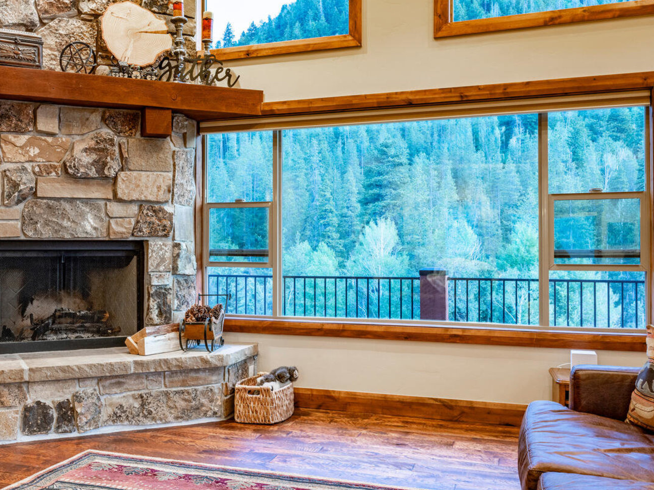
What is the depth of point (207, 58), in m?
4.125
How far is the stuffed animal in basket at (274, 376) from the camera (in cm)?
400.4
